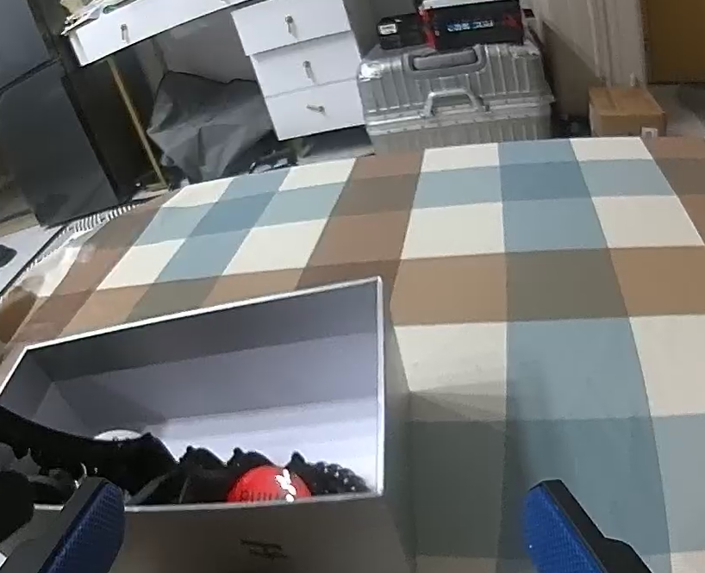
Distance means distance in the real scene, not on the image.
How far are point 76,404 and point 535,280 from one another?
25.8 centimetres

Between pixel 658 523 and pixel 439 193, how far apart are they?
0.282 m

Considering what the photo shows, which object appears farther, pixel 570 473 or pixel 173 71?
pixel 173 71

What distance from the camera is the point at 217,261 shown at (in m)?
0.385

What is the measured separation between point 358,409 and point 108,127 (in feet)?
6.433

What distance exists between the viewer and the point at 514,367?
234mm

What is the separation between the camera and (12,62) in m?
1.568

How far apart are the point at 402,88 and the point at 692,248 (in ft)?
3.596

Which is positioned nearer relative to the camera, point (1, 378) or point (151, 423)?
point (151, 423)

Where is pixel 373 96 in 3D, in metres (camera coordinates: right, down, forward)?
(0.057, -0.482, 1.290)

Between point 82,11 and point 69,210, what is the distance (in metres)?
0.842

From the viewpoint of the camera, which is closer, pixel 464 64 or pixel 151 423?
pixel 151 423

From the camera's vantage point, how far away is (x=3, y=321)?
38.6 centimetres

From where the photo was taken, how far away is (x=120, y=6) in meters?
1.445

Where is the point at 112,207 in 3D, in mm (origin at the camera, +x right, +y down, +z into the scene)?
(-946, -331, 1947)

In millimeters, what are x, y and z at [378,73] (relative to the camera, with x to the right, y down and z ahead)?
(69, -532, 1253)

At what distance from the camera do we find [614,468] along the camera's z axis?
0.179 m

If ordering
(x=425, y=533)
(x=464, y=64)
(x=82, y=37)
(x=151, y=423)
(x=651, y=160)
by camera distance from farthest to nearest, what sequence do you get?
1. (x=82, y=37)
2. (x=464, y=64)
3. (x=651, y=160)
4. (x=151, y=423)
5. (x=425, y=533)

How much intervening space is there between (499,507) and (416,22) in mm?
1361

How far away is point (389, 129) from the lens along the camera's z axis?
1320mm

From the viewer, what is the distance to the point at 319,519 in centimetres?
13.3

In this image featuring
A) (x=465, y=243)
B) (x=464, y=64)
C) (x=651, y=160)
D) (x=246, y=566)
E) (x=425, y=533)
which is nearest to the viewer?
(x=246, y=566)

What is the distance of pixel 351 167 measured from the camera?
46.8cm
